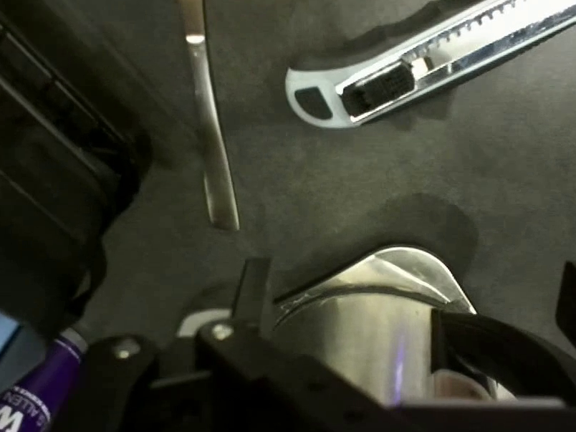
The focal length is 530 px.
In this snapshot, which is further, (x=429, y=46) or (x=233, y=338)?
(x=429, y=46)

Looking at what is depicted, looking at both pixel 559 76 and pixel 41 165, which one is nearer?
pixel 41 165

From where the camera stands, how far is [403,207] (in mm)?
298

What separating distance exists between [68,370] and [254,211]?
0.190m

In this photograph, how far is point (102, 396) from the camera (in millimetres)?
94

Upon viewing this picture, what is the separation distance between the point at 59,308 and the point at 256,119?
149 millimetres

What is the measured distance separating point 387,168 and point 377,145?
14 mm

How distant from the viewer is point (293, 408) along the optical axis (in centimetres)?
8.4

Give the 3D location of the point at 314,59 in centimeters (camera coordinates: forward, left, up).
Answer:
(26.7, -1.4, 8.0)

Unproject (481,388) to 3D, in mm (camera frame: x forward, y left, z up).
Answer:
(258, -98, -87)

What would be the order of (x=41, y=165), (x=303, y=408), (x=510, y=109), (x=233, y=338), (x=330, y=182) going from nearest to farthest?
(x=303, y=408) → (x=233, y=338) → (x=41, y=165) → (x=510, y=109) → (x=330, y=182)

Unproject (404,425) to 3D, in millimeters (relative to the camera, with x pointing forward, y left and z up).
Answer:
(77, -17, -31)

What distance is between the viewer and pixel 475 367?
25.3 cm

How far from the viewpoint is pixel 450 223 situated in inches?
11.73

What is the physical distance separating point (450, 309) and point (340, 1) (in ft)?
0.591

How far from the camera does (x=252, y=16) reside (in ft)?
0.860

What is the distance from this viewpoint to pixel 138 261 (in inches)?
13.86

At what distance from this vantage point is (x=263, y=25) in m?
0.263

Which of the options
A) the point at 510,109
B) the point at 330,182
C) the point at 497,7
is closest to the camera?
the point at 497,7

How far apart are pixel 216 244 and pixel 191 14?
13.6 centimetres

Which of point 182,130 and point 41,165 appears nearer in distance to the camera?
point 41,165

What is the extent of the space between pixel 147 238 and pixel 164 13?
13.9cm

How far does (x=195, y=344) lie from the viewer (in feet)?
0.369
